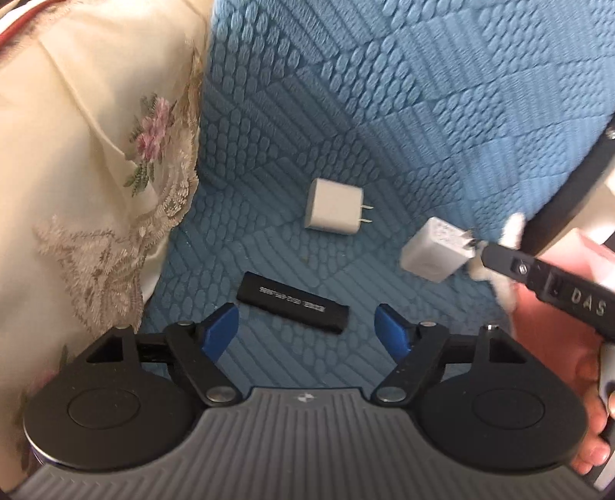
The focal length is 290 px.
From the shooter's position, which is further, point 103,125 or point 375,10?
point 375,10

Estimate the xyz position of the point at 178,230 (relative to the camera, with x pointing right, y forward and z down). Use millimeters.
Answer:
(-93, 193, -10)

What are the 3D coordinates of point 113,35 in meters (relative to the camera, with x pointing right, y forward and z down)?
(-0.090, 0.082, -0.097)

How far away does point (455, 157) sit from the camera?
0.19 metres

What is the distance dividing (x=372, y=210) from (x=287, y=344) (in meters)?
0.12

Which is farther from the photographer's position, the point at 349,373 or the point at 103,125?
the point at 349,373

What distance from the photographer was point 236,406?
0.06m

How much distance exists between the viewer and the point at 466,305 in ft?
0.77

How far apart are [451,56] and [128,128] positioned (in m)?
0.18

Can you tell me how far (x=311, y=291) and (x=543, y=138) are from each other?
22.8 cm

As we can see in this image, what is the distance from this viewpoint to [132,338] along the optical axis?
78 millimetres

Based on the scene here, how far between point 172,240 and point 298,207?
96 mm

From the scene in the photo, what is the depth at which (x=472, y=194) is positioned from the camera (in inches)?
8.63

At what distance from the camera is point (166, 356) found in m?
0.08

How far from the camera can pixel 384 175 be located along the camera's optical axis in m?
0.21

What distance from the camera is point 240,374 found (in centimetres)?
15.7

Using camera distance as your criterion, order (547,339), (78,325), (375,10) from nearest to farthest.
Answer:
1. (78,325)
2. (375,10)
3. (547,339)

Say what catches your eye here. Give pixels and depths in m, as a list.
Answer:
- small white plug (333, 209): 0.209 m
- blue quilted mat (384, 134): 0.179 m
- black stick (293, 302): 0.189 m
